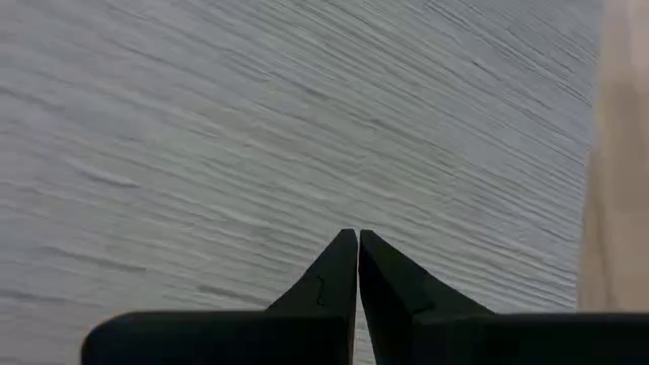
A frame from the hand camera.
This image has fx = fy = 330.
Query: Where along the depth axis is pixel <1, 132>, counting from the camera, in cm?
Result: roughly 11.3 cm
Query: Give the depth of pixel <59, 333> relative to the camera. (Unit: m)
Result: roughly 0.112 m
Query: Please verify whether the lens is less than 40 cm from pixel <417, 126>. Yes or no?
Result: yes
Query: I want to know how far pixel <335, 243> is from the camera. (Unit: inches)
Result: roughly 3.6 in
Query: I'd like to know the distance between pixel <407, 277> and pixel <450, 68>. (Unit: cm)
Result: roughly 15.3 cm
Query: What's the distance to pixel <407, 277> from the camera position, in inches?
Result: roughly 2.8 in
